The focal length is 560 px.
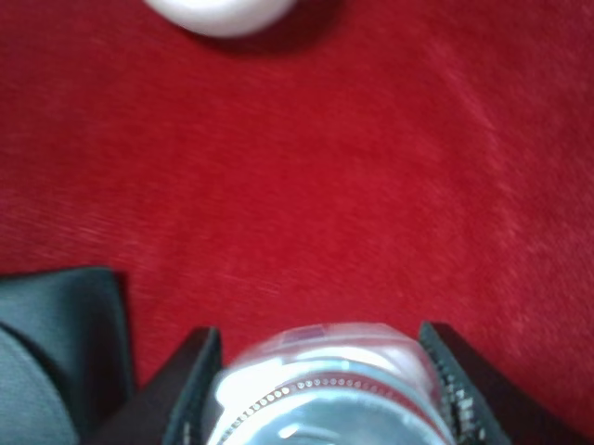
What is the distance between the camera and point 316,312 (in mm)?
223

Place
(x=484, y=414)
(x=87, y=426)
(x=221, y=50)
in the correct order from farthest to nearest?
(x=221, y=50) → (x=87, y=426) → (x=484, y=414)

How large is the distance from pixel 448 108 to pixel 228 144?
0.284 feet

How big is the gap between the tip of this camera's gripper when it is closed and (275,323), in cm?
10.3

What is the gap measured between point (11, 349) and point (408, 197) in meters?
0.150

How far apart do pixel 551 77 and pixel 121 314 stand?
189 millimetres

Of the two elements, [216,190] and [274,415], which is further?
[216,190]

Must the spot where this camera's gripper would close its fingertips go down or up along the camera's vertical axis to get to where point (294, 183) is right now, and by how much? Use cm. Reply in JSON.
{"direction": "up", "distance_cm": 4.6}

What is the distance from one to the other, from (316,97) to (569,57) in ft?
0.324

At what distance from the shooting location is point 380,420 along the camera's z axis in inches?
3.19

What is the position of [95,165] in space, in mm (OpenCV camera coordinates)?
(-78, -23, 218)

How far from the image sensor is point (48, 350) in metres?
0.192

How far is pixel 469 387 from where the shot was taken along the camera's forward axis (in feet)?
0.287

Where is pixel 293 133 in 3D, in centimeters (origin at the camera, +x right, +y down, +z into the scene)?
(-0.2, -3.5, 22.0)

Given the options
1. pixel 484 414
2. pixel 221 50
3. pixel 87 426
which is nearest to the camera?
pixel 484 414

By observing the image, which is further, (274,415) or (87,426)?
(87,426)

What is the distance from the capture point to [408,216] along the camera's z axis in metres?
0.222

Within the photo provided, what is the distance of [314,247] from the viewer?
0.222 meters

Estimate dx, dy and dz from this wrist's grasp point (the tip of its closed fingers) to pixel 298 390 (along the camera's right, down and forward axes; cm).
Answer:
(-0.3, -0.4, -3.1)

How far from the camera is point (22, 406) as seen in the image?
185 mm

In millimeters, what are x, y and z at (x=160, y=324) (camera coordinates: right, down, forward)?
(-54, 39, 221)

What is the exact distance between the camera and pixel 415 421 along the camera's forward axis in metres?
0.081

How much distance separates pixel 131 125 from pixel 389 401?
167mm

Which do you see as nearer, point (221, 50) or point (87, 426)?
point (87, 426)

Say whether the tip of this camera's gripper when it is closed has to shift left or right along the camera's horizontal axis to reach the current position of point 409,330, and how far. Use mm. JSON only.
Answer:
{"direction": "right", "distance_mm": 41}

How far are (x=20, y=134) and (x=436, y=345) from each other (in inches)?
7.17

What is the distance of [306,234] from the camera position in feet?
0.726
